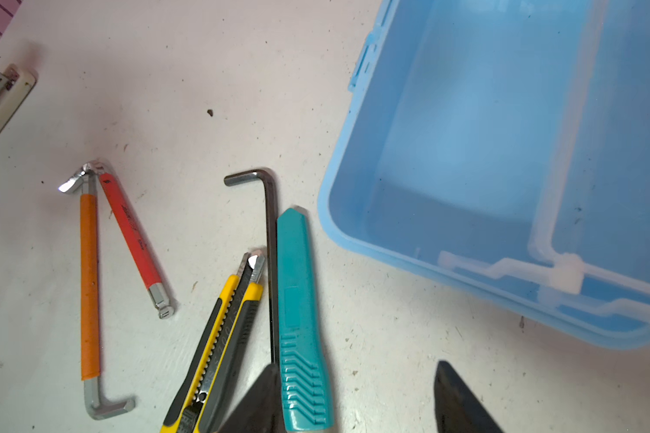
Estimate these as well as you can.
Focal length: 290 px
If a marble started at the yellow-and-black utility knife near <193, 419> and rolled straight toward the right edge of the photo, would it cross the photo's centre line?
yes
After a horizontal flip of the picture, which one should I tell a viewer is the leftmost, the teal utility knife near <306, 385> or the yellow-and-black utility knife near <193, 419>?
the teal utility knife
